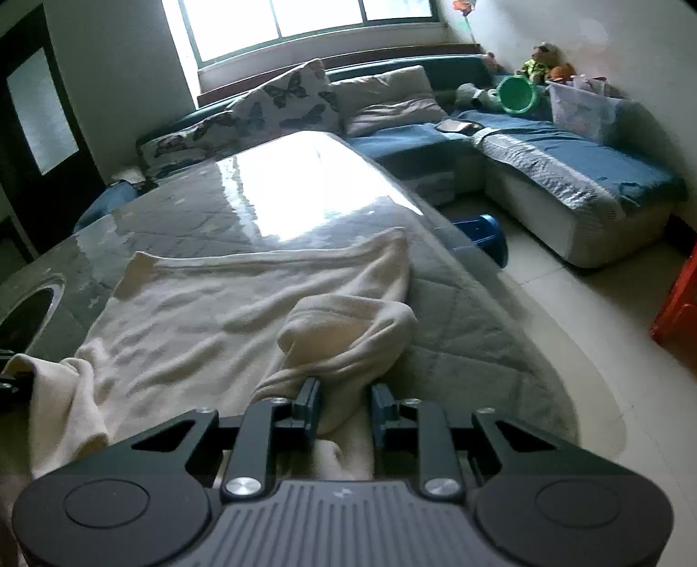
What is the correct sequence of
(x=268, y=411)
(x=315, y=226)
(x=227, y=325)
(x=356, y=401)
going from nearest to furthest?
(x=268, y=411) → (x=356, y=401) → (x=227, y=325) → (x=315, y=226)

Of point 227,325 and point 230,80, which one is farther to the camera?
point 230,80

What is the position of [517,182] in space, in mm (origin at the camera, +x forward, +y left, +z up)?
(1234, -698, 424)

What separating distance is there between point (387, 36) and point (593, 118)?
5.828 feet

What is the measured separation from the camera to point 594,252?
3.190 ft

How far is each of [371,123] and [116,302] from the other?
1.614m

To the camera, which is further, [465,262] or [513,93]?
[513,93]

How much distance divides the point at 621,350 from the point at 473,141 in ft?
3.499

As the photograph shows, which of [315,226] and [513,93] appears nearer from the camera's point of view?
[315,226]

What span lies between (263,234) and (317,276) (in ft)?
0.326

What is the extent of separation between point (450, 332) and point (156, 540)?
171mm

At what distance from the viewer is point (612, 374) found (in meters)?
0.748

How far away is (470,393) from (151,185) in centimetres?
185.2

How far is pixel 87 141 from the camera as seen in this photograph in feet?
5.047

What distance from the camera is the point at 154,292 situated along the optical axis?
27.1 centimetres

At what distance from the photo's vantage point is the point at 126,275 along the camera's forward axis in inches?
11.25

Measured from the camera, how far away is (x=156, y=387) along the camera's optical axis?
0.185 metres

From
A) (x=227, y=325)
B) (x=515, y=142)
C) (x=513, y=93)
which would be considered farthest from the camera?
(x=513, y=93)

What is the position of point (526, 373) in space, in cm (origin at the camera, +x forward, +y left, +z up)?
(15.1, -9.1, -4.5)

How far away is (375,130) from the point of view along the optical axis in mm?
1608

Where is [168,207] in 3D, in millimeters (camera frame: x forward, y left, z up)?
(460, 275, 120)

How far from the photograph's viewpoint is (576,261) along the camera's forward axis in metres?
1.051

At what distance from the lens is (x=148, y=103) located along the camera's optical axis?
5.153 ft
